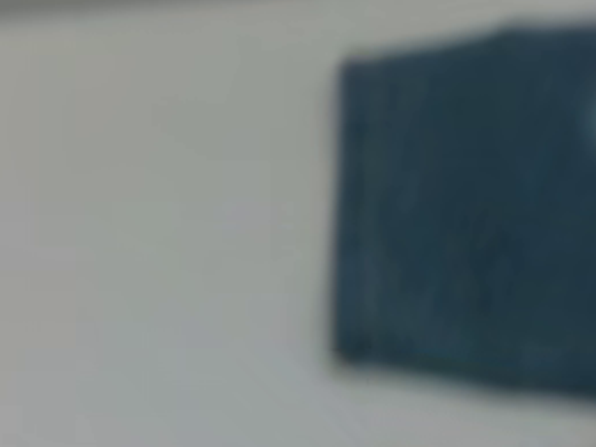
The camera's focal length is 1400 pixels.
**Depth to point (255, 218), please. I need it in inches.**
24.7 inches

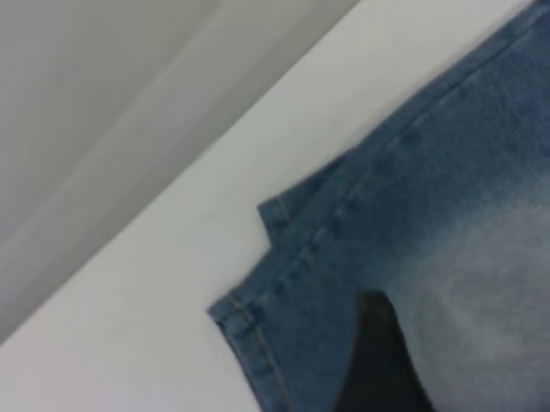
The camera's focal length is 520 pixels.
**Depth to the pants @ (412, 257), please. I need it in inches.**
11.8 inches

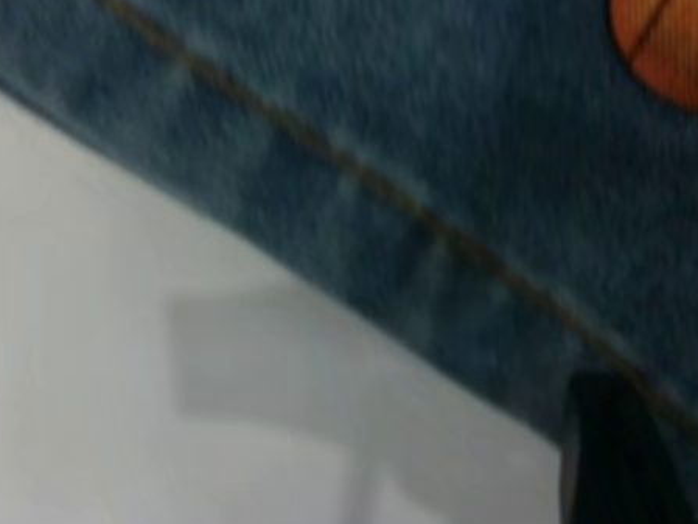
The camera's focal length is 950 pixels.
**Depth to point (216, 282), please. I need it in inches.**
5.3 inches

